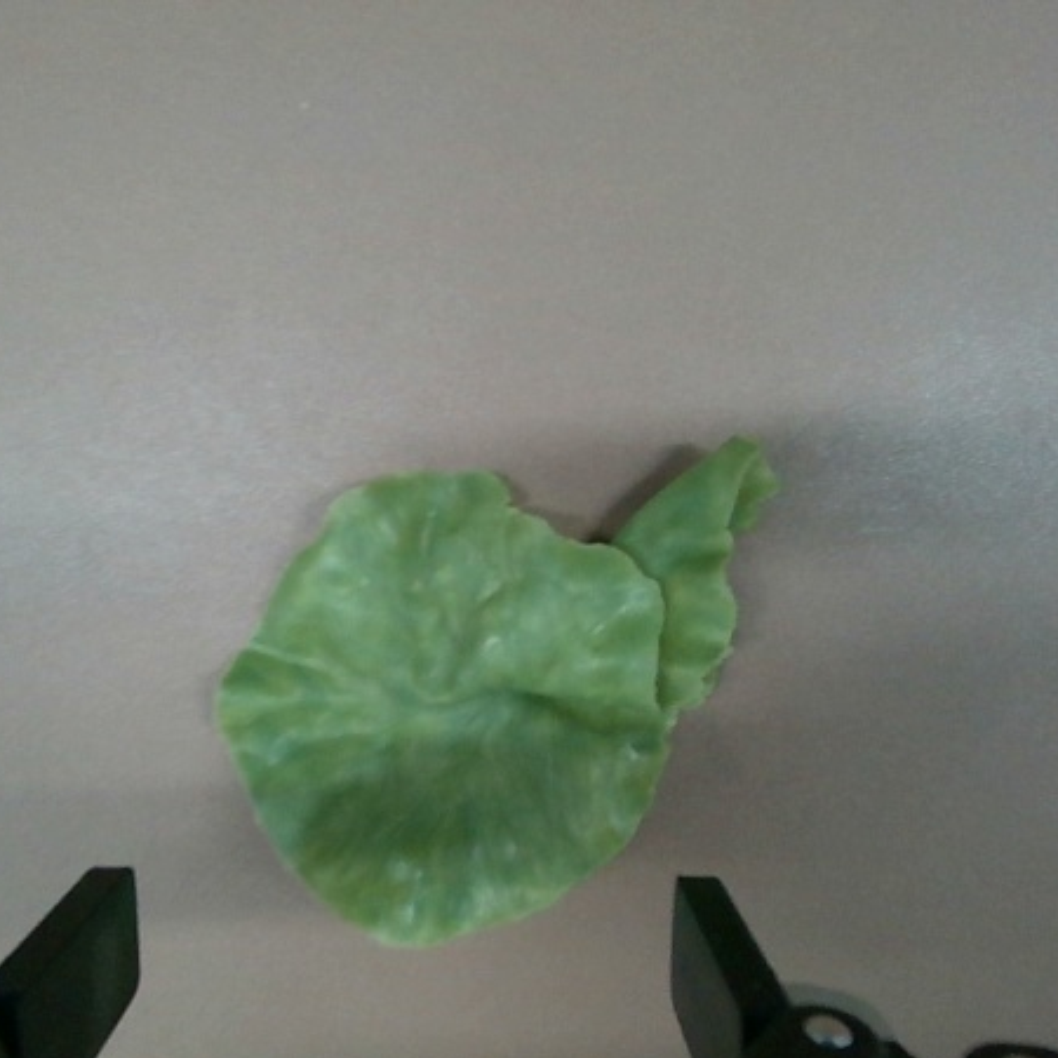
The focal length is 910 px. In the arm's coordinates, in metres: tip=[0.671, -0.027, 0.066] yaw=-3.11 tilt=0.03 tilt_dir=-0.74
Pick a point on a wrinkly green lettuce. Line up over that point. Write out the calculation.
Wrinkly green lettuce: at (459, 687)
Going straight down, the gripper lands at: (428, 808)
Offset right in the picture ≈ 0.008 m
Offset up in the picture ≈ 0.031 m
Picture right, in the arm's axes = (cos(yaw), sin(yaw)) = (cos(-3.11), sin(-3.11)) = (-1.000, -0.032)
Picture up, in the arm's axes = (-sin(yaw), cos(yaw)) = (0.032, -1.000)
Move = offset right * picture right + offset up * picture up = 0.008 * (-1.000, -0.032) + 0.031 * (0.032, -1.000) = (-0.007, -0.031) m
Target = tip + move = (0.671, -0.027) + (-0.007, -0.031) = (0.664, -0.058) m
Length of the move = sqrt((-0.007)^2 + (-0.031)^2) = 0.032 m
Already lined up (within 0.02 m)? 0.032 >= 0.02, so no
